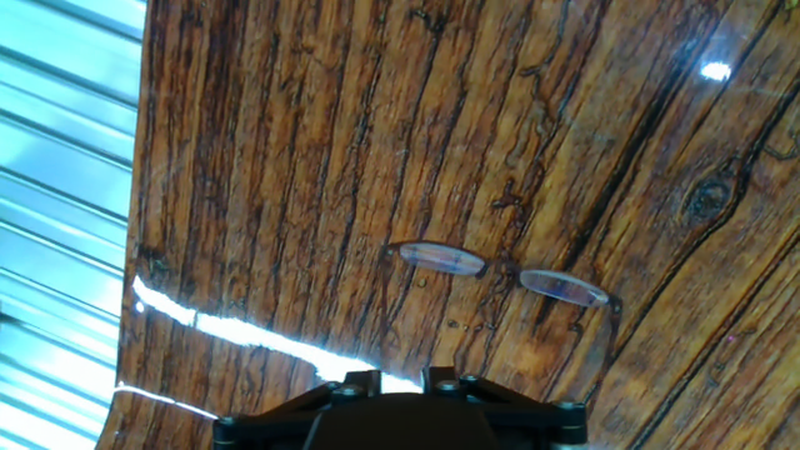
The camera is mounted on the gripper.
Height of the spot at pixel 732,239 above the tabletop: 0 cm.
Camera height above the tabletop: 30 cm.
